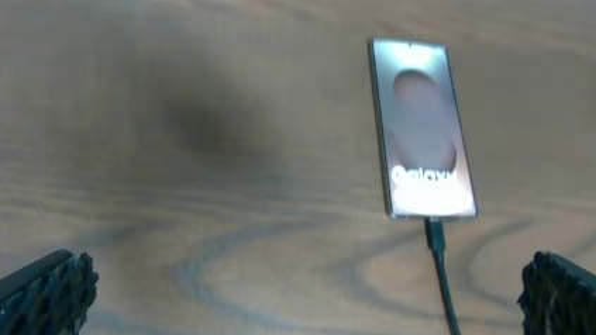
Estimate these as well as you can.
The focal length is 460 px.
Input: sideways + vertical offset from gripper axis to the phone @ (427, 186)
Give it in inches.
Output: 3.8 in right and 5.4 in down
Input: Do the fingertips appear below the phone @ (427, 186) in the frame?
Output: yes
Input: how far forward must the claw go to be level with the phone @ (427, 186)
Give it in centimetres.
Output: 23.5 cm
